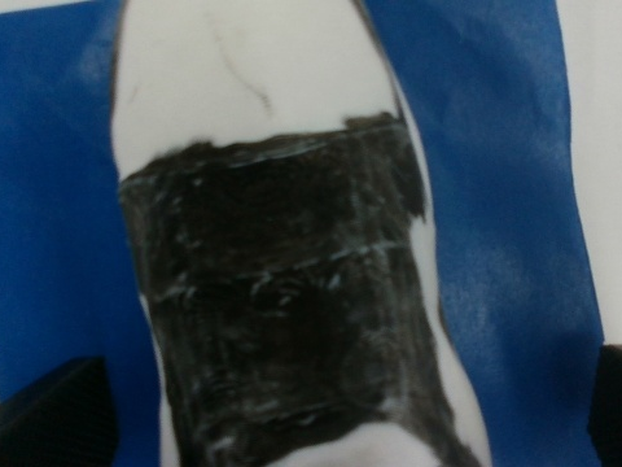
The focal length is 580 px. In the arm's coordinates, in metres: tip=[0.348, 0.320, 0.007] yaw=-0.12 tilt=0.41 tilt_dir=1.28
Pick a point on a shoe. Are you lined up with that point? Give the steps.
Shoe: pixel (275, 299)
Spot straight below the gripper: (367, 394)
Gap right in the picture ≈ -0.018 m
Gap up in the picture ≈ 0.021 m
Picture right, in the arm's axes = (cos(yaw), sin(yaw)) = (cos(-0.12), sin(-0.12)) = (0.993, -0.120)
Picture up, in the arm's axes = (-sin(yaw), cos(yaw)) = (0.120, 0.993)
Move = gap right * picture right + gap up * picture up = -0.018 * (0.993, -0.120) + 0.021 * (0.120, 0.993) = (-0.015, 0.023) m
New position = tip + move = (0.348, 0.320) + (-0.015, 0.023) = (0.333, 0.343) m
Length of the move = sqrt((-0.015)^2 + 0.023^2) = 0.027 m
Lined up (within 0.02 m)? 0.027 >= 0.02, so no
